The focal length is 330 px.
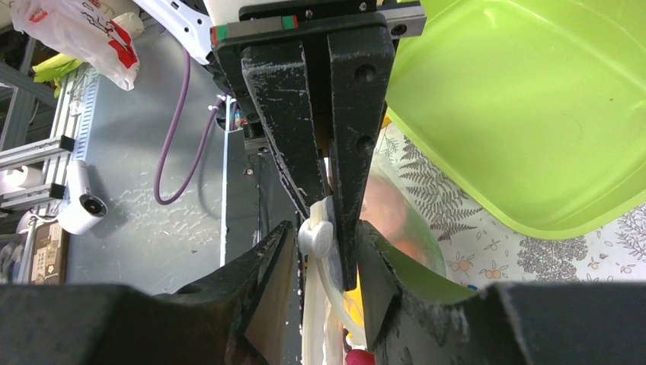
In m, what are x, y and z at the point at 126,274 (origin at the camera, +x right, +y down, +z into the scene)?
(-0.336, 0.149, 0.550)

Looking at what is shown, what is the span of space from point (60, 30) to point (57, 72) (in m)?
0.273

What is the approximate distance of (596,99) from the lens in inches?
15.71

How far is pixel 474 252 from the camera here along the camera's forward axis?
0.397 m

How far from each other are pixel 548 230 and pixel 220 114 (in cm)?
51.5

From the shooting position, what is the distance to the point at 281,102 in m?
0.119

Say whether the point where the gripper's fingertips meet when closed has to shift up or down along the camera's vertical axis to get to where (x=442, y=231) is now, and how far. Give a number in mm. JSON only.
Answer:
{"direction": "down", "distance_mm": 39}

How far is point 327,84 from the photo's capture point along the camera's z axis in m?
0.127

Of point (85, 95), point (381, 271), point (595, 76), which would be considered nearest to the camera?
point (381, 271)

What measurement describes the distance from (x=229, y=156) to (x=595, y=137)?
509 millimetres

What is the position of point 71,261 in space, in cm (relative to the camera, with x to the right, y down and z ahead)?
(-46.9, 14.0, 59.9)

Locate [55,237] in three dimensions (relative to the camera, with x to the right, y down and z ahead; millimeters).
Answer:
(-506, 96, 608)

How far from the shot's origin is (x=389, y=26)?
0.405 feet

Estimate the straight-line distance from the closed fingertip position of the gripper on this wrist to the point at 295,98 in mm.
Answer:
60

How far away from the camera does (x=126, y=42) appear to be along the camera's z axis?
64.9 cm

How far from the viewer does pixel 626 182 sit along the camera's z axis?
0.346 metres

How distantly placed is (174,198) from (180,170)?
0.052 m

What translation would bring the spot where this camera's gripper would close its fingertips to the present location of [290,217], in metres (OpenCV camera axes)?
(-0.051, 0.028, 0.336)

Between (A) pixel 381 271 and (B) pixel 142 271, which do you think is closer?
(A) pixel 381 271

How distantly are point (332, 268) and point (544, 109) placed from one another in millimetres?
402

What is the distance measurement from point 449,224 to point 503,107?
17.3 cm

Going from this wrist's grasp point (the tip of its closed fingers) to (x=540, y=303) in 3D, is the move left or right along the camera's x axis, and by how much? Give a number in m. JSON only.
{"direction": "right", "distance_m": 0.022}

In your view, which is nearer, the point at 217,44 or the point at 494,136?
the point at 217,44

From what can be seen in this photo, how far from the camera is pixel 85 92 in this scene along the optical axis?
2.399 ft

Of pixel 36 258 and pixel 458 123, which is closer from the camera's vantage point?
pixel 458 123

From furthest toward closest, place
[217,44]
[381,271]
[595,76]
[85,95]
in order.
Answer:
[85,95] → [595,76] → [217,44] → [381,271]

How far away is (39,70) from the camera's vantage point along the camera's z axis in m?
0.743
